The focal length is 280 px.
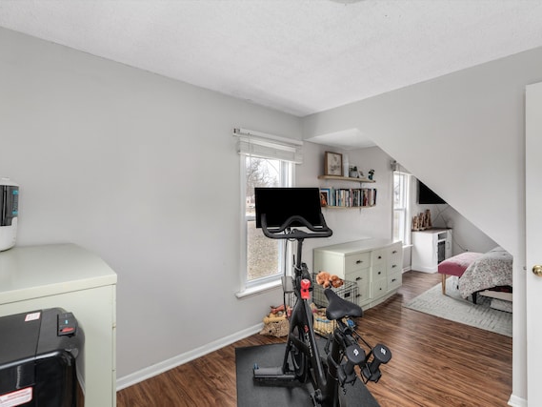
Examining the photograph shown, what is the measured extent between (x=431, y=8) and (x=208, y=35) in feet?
4.03

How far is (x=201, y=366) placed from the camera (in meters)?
2.28

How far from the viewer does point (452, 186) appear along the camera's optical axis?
212 centimetres

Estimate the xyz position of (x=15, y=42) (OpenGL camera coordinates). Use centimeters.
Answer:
(-149, 94, -170)

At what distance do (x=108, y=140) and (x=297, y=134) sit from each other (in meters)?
1.94

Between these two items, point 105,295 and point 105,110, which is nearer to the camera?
point 105,295

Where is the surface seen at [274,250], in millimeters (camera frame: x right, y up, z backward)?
(48, -522, -3126)

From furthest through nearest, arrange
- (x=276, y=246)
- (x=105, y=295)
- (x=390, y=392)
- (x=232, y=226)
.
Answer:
(x=276, y=246) → (x=232, y=226) → (x=390, y=392) → (x=105, y=295)

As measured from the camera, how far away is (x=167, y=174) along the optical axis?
7.40 ft

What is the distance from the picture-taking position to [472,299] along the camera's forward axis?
11.4 feet

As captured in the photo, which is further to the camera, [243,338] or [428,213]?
[428,213]

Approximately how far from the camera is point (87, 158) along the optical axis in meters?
1.92

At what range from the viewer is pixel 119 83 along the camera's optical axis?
204cm

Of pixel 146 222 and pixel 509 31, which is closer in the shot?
pixel 509 31

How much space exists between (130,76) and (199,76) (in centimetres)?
49

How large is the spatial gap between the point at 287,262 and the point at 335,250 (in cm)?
61

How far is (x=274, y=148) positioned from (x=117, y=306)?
6.41 ft

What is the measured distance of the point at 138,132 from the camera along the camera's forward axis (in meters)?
2.12

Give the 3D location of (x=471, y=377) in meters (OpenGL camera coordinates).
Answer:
(1.51, -1.31, -2.03)

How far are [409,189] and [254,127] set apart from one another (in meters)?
3.79

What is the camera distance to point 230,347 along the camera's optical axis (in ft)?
8.38

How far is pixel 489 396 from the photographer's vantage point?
184cm

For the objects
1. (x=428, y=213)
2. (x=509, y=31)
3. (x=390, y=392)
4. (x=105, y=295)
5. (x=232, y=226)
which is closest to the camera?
(x=105, y=295)
